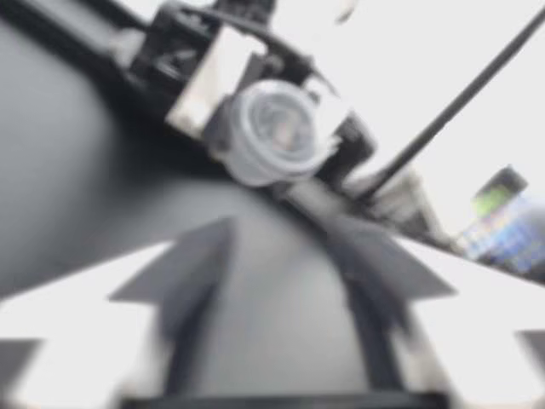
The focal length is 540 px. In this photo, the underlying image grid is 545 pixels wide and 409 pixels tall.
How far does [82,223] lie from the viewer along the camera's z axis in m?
0.387

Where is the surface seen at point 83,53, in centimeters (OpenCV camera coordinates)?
(-21.3, -15.3, 56.0)

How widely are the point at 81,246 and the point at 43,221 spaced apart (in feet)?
0.097

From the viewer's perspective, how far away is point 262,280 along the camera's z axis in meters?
0.489

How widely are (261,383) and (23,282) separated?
0.585 ft

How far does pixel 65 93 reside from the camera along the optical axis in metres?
0.497

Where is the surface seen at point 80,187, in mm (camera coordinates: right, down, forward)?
(-160, -11, 415)

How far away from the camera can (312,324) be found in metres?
0.495

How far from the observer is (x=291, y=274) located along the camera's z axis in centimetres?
52.9

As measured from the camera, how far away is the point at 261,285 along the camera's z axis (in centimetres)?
48.2

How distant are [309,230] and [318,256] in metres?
0.043

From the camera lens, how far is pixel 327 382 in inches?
17.69

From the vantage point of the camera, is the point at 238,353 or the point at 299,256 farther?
the point at 299,256

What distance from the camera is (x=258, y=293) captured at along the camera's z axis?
472 millimetres

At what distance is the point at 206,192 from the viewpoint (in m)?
0.531

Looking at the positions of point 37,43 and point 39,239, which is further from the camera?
point 37,43

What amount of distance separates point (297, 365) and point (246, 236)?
0.139 m

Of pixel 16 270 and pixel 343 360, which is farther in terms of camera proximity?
pixel 343 360

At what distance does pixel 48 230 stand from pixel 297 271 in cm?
25.0

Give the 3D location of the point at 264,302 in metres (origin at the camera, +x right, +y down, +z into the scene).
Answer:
(-0.022, 0.086, 0.468)
